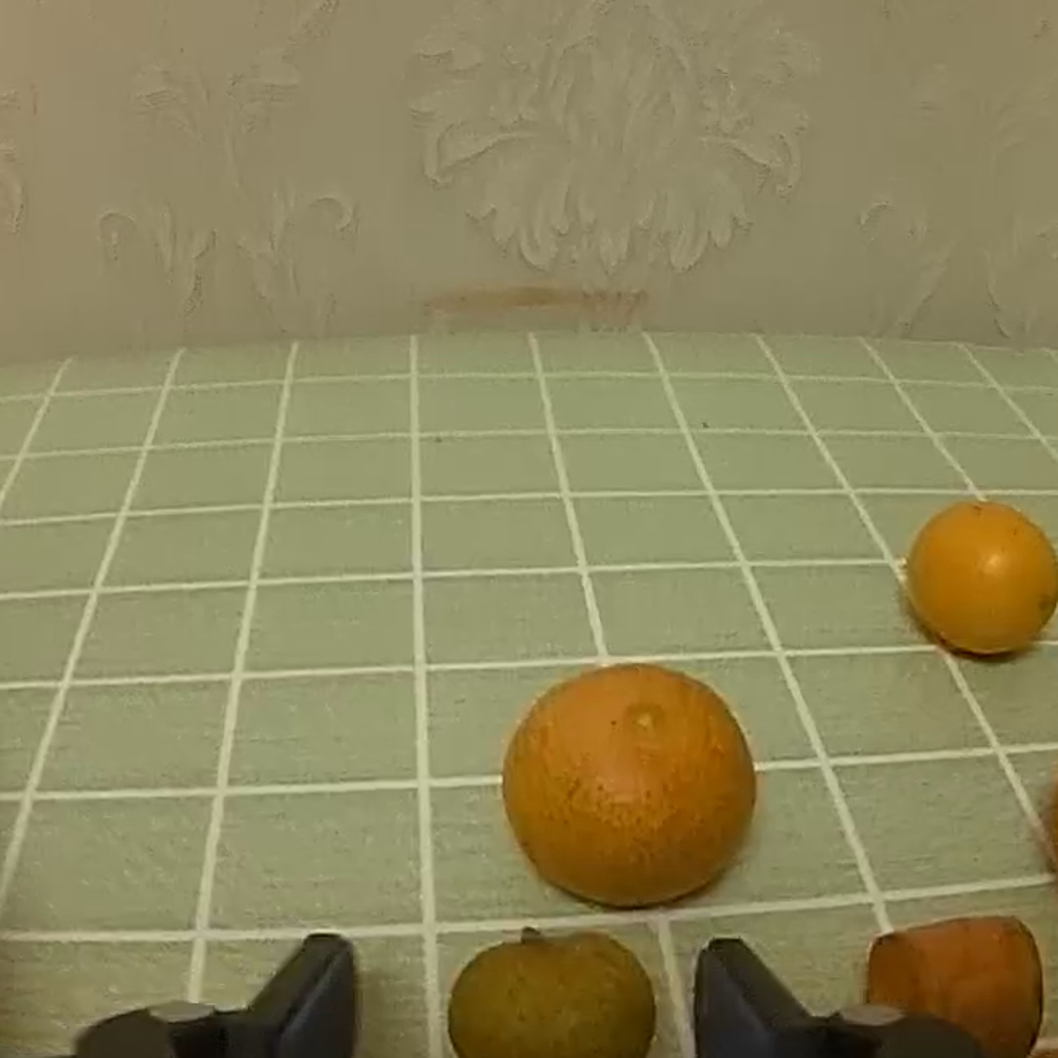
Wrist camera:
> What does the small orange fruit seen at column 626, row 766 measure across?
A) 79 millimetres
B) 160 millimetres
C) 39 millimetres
C
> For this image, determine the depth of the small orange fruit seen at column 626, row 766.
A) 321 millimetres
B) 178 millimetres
B
